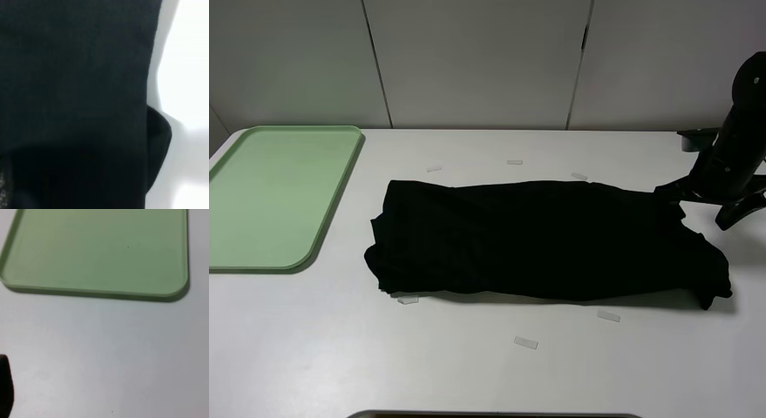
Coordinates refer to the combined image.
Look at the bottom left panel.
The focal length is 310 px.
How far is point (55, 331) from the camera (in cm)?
39.7
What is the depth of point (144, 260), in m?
0.45
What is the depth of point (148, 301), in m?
0.42
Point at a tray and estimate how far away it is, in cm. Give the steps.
Location: (100, 234)
Opposite edges: (7, 237), (187, 237)
Size in the image = 187 - 7 = 180 px
Physical size ≈ 27.2 cm
Distance = focal length · physical size / size in the image = 310 · 27.2 / 180 = 46.8 cm
